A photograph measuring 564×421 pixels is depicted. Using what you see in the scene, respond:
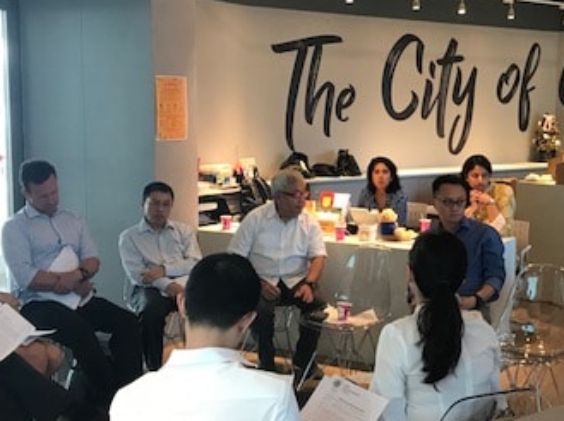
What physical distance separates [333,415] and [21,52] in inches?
168

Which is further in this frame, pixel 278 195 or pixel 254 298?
pixel 278 195

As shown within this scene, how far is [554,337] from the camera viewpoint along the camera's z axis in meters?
4.77

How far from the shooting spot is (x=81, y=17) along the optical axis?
572 cm

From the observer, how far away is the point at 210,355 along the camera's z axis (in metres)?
2.06

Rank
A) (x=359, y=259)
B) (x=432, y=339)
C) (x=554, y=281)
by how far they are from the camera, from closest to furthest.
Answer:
(x=432, y=339), (x=554, y=281), (x=359, y=259)

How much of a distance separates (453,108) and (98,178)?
4557 millimetres

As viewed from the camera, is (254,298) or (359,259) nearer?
(254,298)

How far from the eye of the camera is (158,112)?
220 inches

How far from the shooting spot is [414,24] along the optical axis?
864cm

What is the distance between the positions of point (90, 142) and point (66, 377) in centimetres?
159

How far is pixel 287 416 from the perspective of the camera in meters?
2.03

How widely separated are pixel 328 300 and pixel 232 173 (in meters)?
1.73

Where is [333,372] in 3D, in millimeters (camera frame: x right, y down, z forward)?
(330, 1031, 5478)

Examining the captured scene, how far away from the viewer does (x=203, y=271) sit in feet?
7.23

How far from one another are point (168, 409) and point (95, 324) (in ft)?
9.30

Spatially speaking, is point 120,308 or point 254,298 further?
point 120,308

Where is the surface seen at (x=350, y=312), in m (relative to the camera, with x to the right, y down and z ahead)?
(0.39, 0.57, 4.81)

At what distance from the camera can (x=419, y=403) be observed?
2728 millimetres

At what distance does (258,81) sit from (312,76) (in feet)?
2.11

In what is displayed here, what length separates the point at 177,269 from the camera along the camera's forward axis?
17.1ft

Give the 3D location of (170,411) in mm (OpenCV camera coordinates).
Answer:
(-258, 471, 2044)

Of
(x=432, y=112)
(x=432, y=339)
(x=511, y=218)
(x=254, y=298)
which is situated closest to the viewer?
(x=254, y=298)
